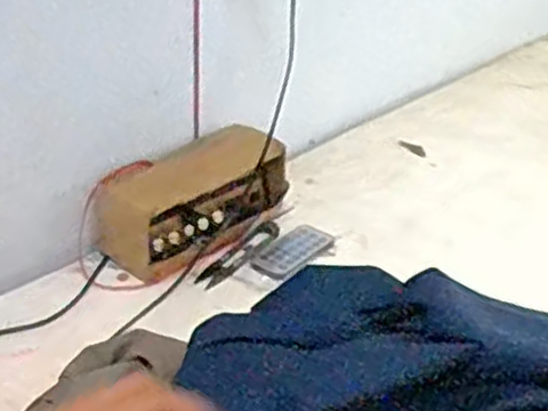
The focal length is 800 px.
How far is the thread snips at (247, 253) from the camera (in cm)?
76.7
